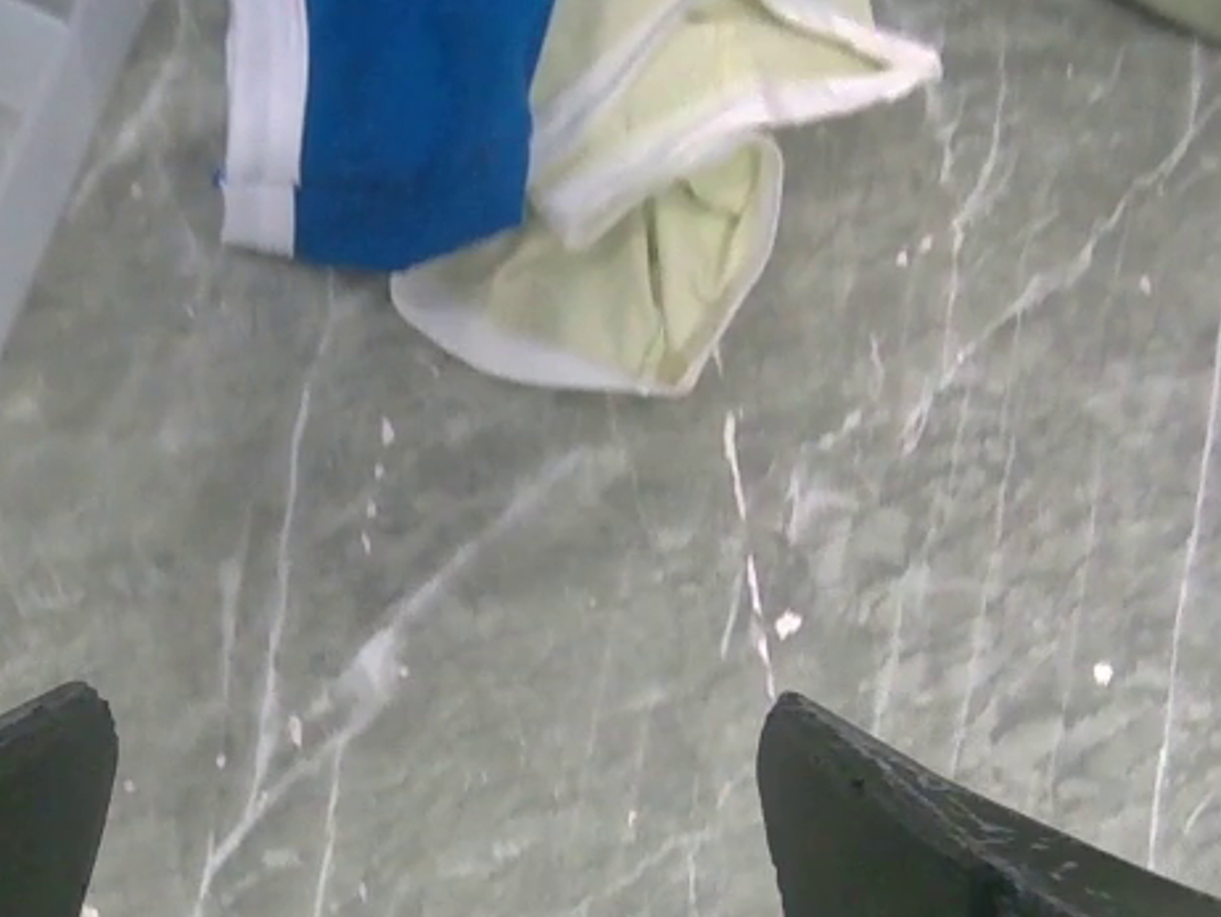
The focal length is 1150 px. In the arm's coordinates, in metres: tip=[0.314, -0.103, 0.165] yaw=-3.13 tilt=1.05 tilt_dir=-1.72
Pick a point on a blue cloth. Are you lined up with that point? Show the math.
Blue cloth: at (389, 22)
Going straight down, the gripper lands at: (292, 717)
Gap right in the image ≈ 0.014 m
Gap up in the image ≈ 0.178 m
Image right, in the arm's axes = (cos(yaw), sin(yaw)) = (cos(-3.13), sin(-3.13)) = (-1.000, -0.012)
Image up, in the arm's axes = (-sin(yaw), cos(yaw)) = (0.012, -1.000)
Move = gap right × image right + gap up × image up = 0.014 × (-1.000, -0.012) + 0.178 × (0.012, -1.000) = (-0.012, -0.178) m
Target = tip + move = (0.314, -0.103) + (-0.012, -0.178) = (0.302, -0.281) m
Length of the move = √((-0.012)² + (-0.178)²) = 0.178 m
Lined up (within 0.02 m)? 0.178 ≥ 0.02, so no
